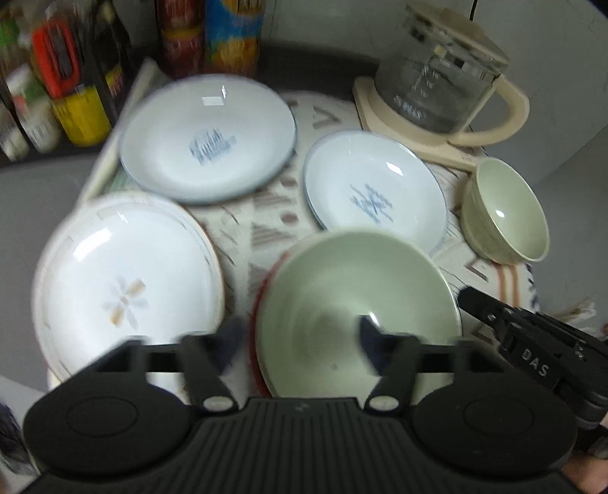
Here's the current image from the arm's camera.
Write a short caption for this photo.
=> Dishes drying on a kitchen counter
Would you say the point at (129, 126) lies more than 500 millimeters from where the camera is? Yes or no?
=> no
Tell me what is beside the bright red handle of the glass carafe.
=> The carafe's handle is cream, not red; a pale green cup-like bowl is beside it.
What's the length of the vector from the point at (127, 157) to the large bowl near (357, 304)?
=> 274 millimeters
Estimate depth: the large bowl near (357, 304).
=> 215 millimeters
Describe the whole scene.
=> Several pale dishes are laid out on a patterned cloth on a kitchen counter, with a coffee maker's glass carafe behind them and jars and containers along the back. A black gripper reaches in from the bottom of the view.
